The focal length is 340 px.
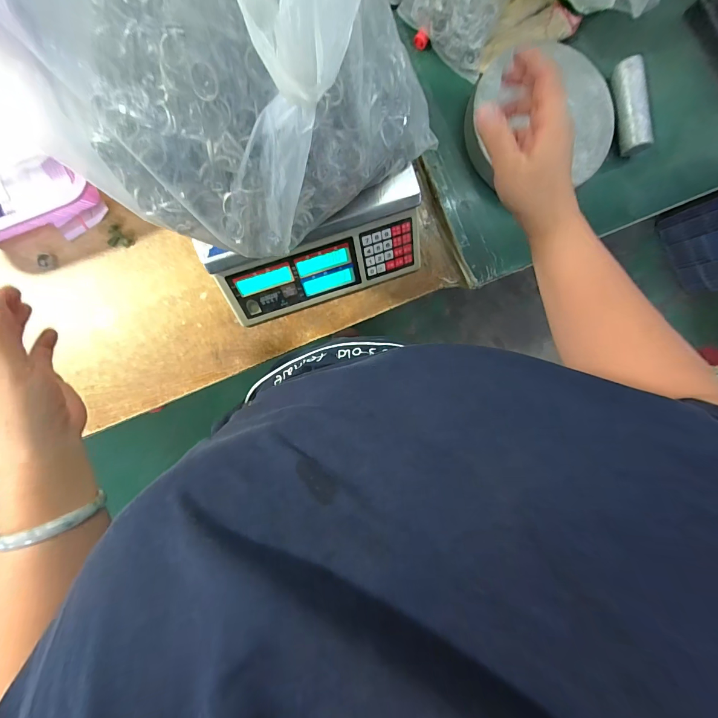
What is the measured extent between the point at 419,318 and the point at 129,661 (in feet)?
3.806

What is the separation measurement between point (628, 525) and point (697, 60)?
0.752 m

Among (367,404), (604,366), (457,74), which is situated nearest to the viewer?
(367,404)

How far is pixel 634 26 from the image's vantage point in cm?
48.2

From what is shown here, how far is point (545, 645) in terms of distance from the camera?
0.321 ft

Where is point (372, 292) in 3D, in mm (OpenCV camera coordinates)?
(21, -101, 511)

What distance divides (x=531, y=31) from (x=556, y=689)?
0.716 m

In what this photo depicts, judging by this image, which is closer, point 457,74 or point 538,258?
point 538,258

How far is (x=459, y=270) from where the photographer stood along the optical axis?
51.4 cm

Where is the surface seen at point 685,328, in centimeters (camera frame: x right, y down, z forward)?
(124.9, -11.7, 128.5)

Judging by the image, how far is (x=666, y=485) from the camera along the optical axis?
4.83 inches

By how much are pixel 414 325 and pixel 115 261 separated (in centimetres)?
91.4

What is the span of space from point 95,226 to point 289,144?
1.426 feet

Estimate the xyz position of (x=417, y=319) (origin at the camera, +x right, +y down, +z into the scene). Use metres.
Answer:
(0.210, -0.142, 1.206)

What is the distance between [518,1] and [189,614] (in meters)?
0.751

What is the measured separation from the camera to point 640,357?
0.270 metres

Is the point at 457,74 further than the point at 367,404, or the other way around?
the point at 457,74

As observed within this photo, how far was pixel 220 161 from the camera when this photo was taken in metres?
0.254

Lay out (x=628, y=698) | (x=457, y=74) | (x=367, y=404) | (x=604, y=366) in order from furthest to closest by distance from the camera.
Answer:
(x=457, y=74) → (x=604, y=366) → (x=367, y=404) → (x=628, y=698)

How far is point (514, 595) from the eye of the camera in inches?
4.20

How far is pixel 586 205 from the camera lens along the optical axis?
0.533 metres

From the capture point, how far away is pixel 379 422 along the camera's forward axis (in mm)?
155

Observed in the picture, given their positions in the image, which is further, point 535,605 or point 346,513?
point 346,513
